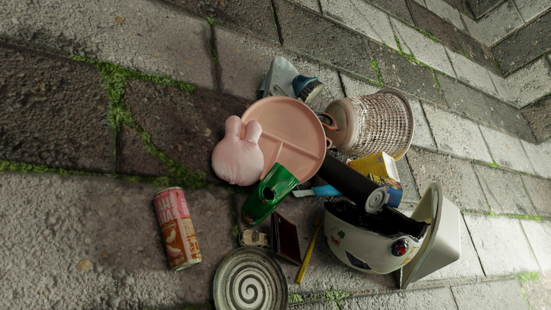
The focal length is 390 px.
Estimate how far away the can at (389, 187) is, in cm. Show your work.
Edges: (376, 175), (396, 208)
Actual span ≈ 9.7 cm
Apparent span = √((396 - 376)² + (208 - 175)²) = 39 px
Distance from the camera = focal length × actual span / apparent span = 390 × 9.7 / 39 = 97.0 cm
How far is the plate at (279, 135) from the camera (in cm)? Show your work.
Edges: (299, 101), (299, 184)
Actual span ≈ 20.5 cm
Apparent span = 184 - 101 = 83 px
Distance from the camera = focal length × actual span / apparent span = 390 × 20.5 / 83 = 96.3 cm
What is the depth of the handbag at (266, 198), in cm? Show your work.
Edges: (289, 171), (243, 220)
Actual span ≈ 14.6 cm
Apparent span = √((289 - 243)² + (220 - 171)²) = 67 px
Distance from the camera = focal length × actual span / apparent span = 390 × 14.6 / 67 = 85.0 cm
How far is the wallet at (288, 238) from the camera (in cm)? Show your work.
Edges: (274, 210), (300, 265)
Actual span ≈ 13.5 cm
Apparent span = √((300 - 274)² + (265 - 210)²) = 61 px
Distance from the camera = focal length × actual span / apparent span = 390 × 13.5 / 61 = 86.3 cm
